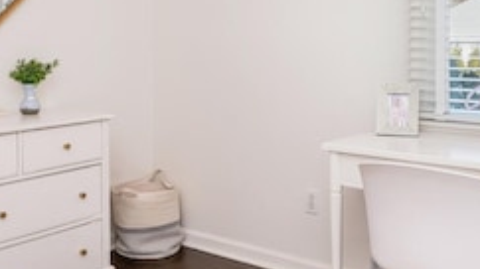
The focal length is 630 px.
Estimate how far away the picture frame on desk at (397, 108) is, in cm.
271.9
